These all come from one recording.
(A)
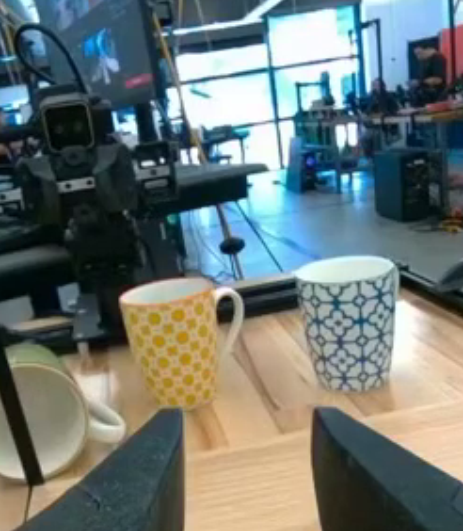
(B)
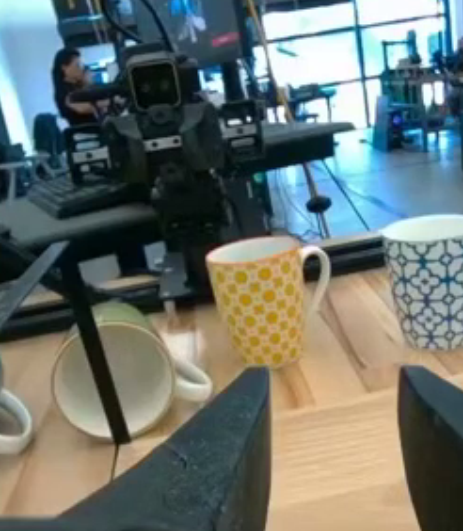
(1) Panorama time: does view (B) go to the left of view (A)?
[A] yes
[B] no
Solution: [A] yes
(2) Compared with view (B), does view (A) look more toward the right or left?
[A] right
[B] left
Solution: [A] right
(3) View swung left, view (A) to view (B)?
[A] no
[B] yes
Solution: [B] yes
